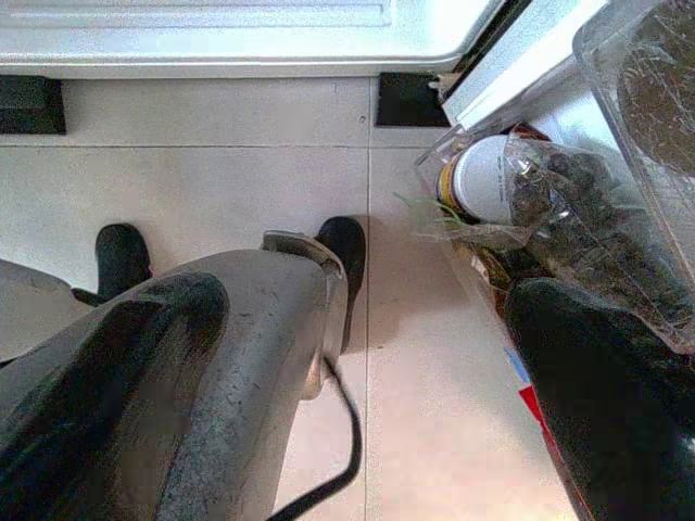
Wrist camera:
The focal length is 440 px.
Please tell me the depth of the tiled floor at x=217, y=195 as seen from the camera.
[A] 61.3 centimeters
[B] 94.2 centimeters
A
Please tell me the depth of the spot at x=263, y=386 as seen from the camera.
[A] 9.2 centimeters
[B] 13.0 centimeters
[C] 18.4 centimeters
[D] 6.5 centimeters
B
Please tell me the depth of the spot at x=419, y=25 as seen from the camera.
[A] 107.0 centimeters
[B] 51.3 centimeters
B
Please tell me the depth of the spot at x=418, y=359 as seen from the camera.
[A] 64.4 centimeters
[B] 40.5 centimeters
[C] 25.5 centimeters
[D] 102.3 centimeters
A
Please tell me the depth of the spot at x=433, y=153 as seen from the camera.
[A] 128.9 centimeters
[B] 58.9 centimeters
B
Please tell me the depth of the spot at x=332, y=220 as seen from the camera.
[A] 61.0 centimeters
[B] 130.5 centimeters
A
